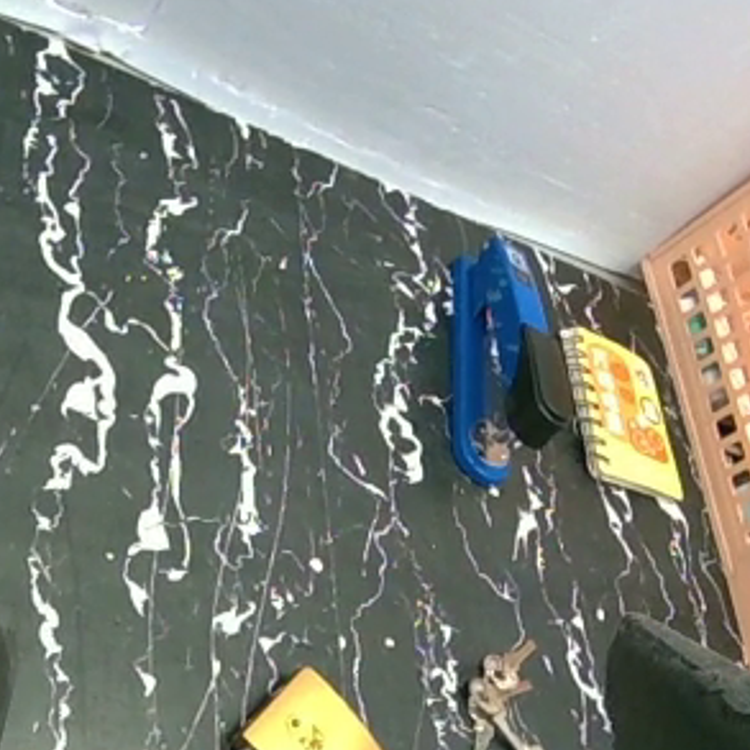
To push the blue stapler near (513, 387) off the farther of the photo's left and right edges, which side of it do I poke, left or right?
Right.

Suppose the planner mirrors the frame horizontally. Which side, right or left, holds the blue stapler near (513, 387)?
Left.

